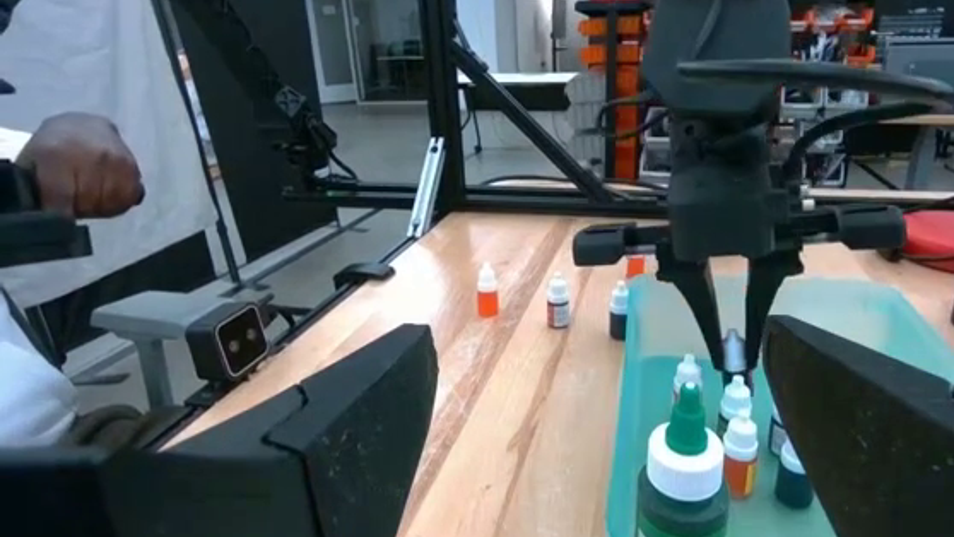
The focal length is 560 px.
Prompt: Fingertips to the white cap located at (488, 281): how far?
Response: 39.2 cm

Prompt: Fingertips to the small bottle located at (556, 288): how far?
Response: 37.1 cm

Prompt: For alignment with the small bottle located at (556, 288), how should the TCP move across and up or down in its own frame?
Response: left: 0.3 cm / down: 15.0 cm

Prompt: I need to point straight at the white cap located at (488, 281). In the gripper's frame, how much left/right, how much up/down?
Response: left: 6.4 cm / down: 15.1 cm

